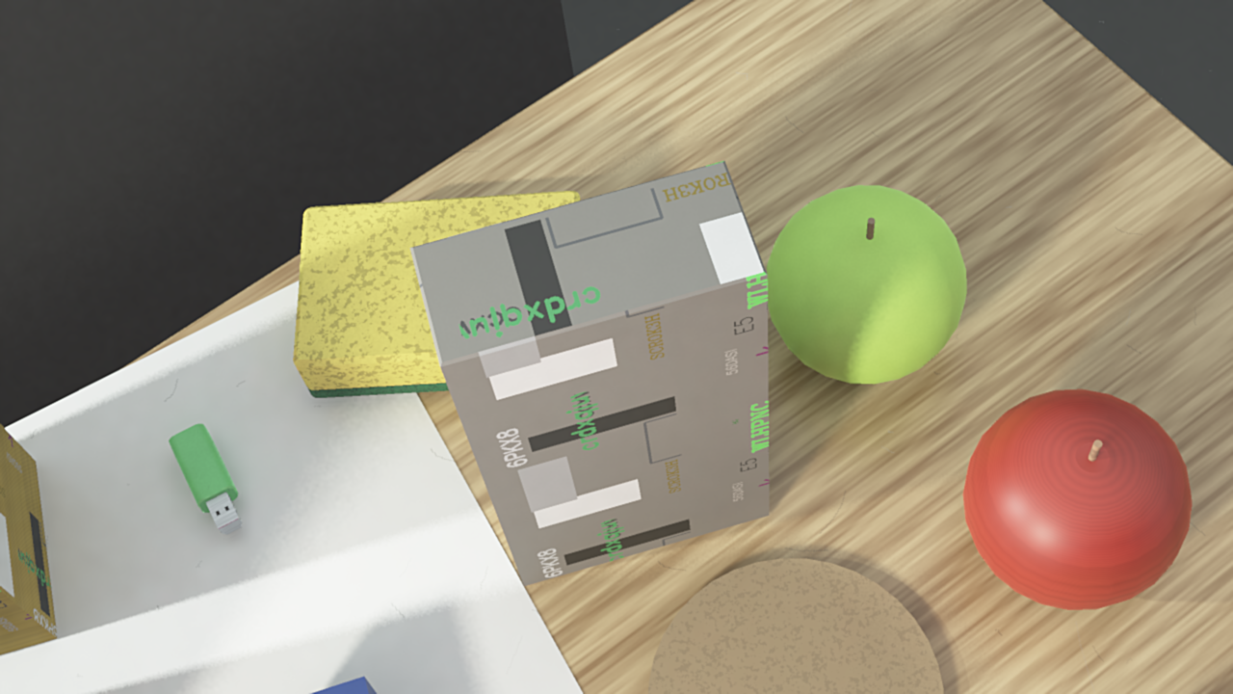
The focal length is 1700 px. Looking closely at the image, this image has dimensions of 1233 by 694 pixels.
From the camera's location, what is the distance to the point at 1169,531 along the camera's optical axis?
52.3 cm

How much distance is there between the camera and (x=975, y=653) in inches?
22.14

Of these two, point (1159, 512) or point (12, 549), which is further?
point (12, 549)

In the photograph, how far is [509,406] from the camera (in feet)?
1.534

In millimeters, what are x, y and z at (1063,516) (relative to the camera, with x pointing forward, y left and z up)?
(518, -137, -52)

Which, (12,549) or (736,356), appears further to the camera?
(12,549)

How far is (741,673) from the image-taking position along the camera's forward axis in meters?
0.562

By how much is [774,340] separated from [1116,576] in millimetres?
157

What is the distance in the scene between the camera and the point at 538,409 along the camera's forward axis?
0.474m

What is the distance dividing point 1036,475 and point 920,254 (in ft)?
0.284

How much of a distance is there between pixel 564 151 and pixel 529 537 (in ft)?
0.602

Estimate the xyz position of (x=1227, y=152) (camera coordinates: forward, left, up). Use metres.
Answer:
(1.418, -0.511, 0.162)

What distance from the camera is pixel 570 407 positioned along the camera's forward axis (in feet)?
1.569

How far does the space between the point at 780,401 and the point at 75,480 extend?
258 millimetres

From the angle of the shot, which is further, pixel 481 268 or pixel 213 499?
pixel 213 499

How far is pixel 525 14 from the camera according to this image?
122.0cm

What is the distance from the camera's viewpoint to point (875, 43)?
68.2cm

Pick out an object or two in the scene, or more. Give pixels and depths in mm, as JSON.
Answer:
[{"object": "plug", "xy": [207, 476], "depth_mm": 603}]
